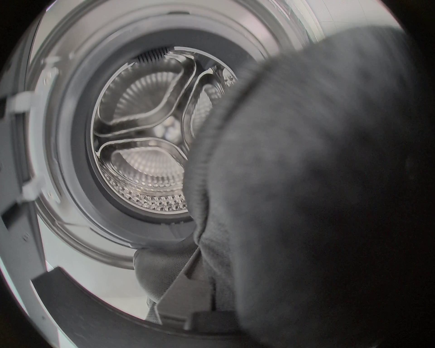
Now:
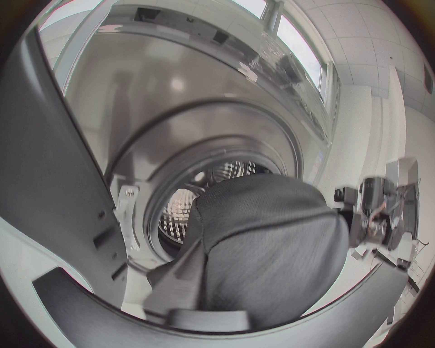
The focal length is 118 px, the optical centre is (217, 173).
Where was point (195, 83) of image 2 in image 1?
out of view
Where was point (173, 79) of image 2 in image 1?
out of view
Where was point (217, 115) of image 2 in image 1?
out of view
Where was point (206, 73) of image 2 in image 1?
out of view
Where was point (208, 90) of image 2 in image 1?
out of view
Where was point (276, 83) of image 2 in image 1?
out of view
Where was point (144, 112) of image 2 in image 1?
out of view
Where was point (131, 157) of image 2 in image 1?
moved
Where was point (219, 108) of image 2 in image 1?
out of view
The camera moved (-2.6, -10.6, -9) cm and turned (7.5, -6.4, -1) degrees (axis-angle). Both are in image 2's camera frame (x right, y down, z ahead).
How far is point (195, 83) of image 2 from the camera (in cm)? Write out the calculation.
Match in image 1: out of view, so can't triangulate
Depth ≈ 11.1 cm
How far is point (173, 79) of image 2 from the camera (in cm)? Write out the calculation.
Match in image 1: out of view, so can't triangulate
Depth ≈ 10.0 cm
